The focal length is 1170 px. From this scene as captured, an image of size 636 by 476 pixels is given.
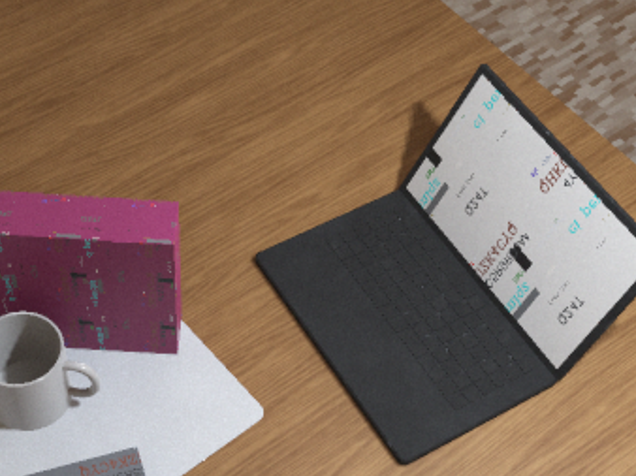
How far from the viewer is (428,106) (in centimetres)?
154.9

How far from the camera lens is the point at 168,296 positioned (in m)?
1.20

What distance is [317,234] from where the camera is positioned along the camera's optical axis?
139.2cm

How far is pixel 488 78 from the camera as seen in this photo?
52.62 inches

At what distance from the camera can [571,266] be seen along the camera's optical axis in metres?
1.27

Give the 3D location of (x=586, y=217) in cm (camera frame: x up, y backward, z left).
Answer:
(2.1, -125.6, -28.4)

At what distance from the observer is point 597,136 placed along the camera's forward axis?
1.54 m

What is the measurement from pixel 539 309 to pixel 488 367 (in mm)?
86

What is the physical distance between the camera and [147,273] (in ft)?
3.82

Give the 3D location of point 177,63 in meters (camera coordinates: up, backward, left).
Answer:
(0.232, -1.562, 0.186)

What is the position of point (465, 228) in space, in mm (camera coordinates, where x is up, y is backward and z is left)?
(10, -1373, -172)

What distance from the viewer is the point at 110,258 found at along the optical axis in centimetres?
114.6

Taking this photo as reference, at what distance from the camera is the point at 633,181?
149.7cm
